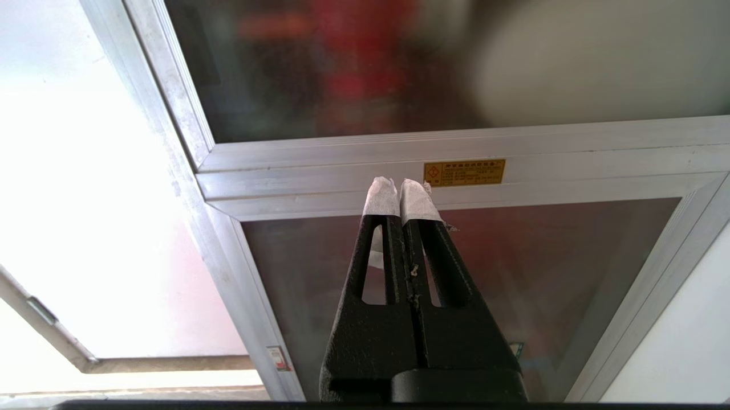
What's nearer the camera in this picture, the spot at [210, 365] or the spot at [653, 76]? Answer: spot at [653, 76]
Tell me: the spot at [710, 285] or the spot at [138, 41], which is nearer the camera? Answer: spot at [138, 41]
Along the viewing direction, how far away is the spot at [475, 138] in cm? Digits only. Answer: 39.1
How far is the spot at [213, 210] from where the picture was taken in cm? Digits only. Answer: 45.5
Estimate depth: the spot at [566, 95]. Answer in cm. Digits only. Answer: 36.3
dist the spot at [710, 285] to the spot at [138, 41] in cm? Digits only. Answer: 73.7
